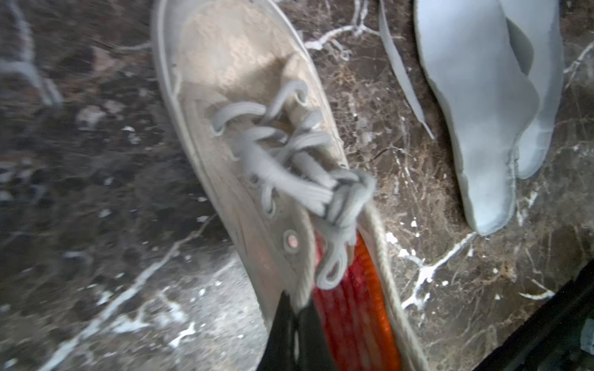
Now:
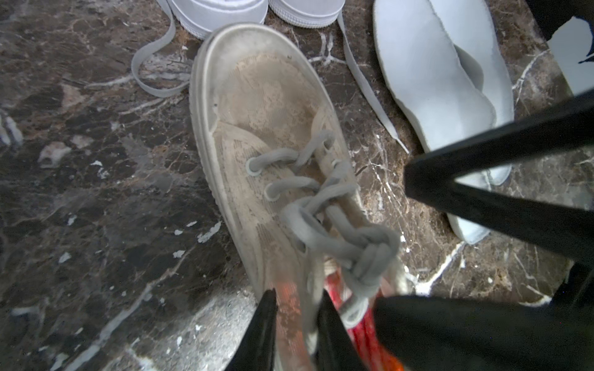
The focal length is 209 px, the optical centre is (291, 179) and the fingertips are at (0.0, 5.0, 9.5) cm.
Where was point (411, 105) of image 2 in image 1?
[443, 85]
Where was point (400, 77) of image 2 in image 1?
[436, 53]
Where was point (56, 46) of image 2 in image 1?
[85, 5]
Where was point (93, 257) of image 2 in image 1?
[129, 215]
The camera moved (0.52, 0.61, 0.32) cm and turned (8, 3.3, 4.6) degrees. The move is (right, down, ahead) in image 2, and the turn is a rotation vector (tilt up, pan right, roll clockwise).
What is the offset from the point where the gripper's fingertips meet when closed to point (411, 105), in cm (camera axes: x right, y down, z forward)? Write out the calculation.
Same point in image 1: (443, 85)
Lens distortion: small
Without the rotation = (443, 85) rotated by (-8, -3.3, -4.6) degrees = (412, 111)
Parallax in y = 111 - 105 = 6 px, too small to triangulate
Depth by eye ≈ 20.1 cm
Right of the camera ≈ 11.6 cm
Down from the camera ≈ -6.7 cm
From the fingertips = (right, down, depth) - fingertips = (11.6, -6.7, 20.1) - (0.0, 5.0, 9.5) = (11.6, -11.7, 10.6) cm
Between the fingers? no
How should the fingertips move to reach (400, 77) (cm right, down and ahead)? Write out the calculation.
Same point in image 1: (436, 53)
Lens distortion: small
Without the rotation = (436, 53) rotated by (-8, -3.3, -4.6) degrees = (401, 84)
Parallax in y = 84 - 77 = 7 px, too small to triangulate
Depth by eye ≈ 20.8 cm
Right of the camera ≈ 10.9 cm
Down from the camera ≈ -9.6 cm
From the fingertips = (right, down, depth) - fingertips = (10.9, -9.6, 20.8) - (0.0, 5.0, 9.5) = (10.9, -14.6, 11.3) cm
Between the fingers? no
